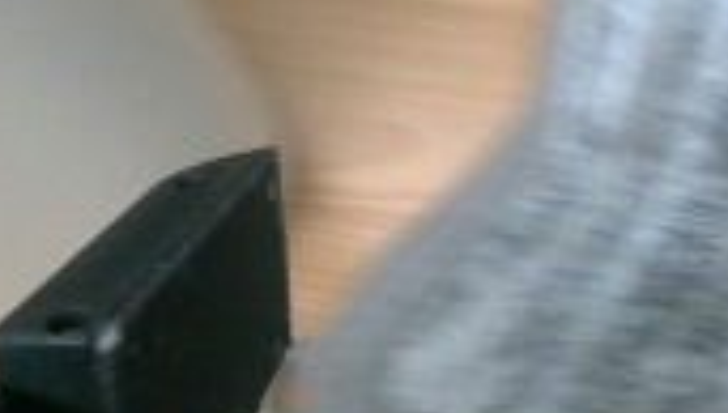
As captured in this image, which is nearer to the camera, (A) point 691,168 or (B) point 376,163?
(A) point 691,168

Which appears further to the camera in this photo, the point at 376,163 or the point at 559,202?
the point at 376,163

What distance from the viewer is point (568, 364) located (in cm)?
16.9

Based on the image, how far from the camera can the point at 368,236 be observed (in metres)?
0.214

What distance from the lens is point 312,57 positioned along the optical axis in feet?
0.826

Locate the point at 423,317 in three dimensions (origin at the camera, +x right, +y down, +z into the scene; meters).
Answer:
(0.013, 0.022, 0.189)

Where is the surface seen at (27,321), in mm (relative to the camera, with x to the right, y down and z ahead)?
(-23, 8, 72)

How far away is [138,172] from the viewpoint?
20.5 cm

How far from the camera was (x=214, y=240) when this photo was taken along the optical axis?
86 millimetres

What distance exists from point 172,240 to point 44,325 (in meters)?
0.014

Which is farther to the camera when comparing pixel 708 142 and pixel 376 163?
pixel 376 163

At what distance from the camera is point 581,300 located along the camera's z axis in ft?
0.575

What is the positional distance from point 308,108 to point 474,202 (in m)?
0.059

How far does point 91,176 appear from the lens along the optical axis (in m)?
0.198

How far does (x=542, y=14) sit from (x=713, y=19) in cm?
5.3

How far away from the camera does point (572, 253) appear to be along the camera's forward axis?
18.2 cm

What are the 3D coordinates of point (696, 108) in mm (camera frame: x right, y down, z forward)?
(68, -20, 181)

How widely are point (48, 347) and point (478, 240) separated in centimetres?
13.4

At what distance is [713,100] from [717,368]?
0.182 ft

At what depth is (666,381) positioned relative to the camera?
161mm
